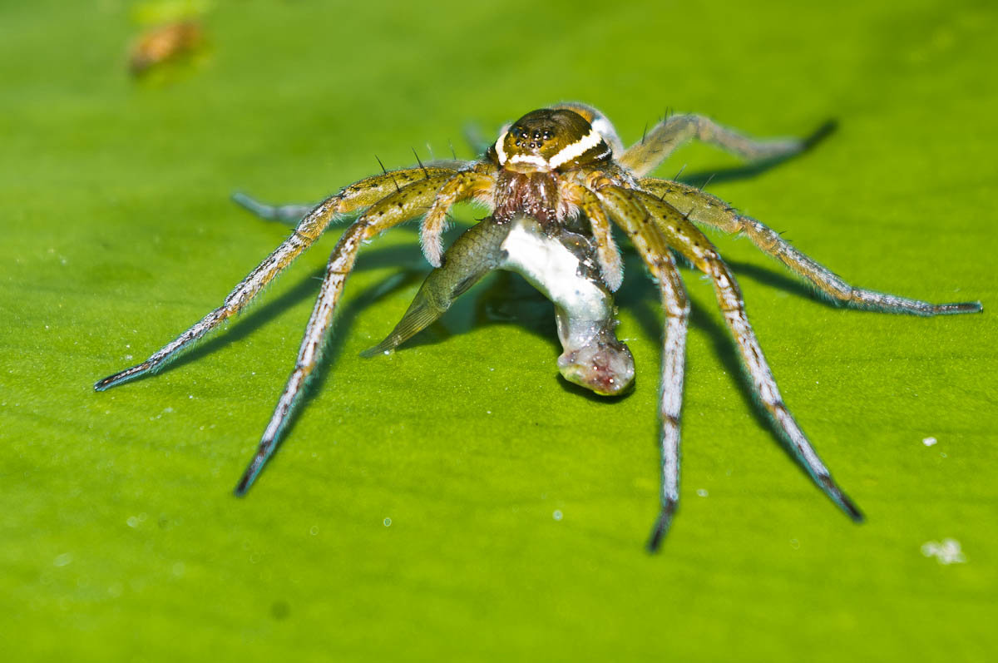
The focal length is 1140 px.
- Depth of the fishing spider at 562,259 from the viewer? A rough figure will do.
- Around 8 cm
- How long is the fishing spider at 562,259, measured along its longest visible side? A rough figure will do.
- Around 6 cm
